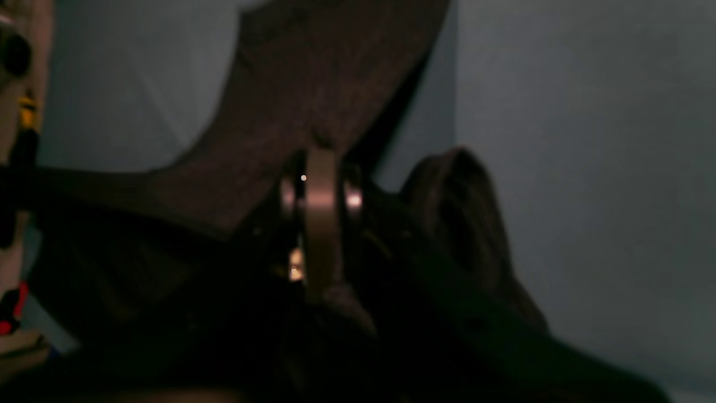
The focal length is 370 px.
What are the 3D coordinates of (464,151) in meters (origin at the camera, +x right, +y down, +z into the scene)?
(0.048, -0.023, 0.170)

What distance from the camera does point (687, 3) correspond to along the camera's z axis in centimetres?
13.1

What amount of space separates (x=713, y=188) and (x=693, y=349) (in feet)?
0.171

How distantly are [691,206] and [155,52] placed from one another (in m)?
0.420

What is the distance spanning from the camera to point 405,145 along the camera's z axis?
18.1cm

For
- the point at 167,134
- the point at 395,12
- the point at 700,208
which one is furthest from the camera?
the point at 167,134

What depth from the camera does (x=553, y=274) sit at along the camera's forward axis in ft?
0.493

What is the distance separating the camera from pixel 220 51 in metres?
0.288

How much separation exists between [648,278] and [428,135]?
99 mm

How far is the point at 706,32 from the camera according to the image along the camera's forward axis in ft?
0.422

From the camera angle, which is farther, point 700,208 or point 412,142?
point 412,142

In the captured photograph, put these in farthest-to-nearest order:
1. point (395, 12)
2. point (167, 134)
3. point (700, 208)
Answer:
point (167, 134)
point (395, 12)
point (700, 208)

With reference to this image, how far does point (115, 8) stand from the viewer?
0.427 metres

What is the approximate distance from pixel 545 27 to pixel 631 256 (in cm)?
9.5

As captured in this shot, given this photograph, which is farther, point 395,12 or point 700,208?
point 395,12

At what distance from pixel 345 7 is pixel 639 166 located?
0.154 metres

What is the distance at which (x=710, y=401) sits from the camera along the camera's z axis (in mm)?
125

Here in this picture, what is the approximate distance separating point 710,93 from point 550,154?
0.164ft

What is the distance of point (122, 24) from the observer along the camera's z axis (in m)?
0.413

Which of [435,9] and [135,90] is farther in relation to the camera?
[135,90]

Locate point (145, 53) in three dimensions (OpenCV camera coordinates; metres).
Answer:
(-0.226, -0.157, 0.371)

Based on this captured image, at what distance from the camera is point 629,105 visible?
0.139 m

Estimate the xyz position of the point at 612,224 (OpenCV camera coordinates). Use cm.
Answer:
(9.2, 0.8, 14.1)
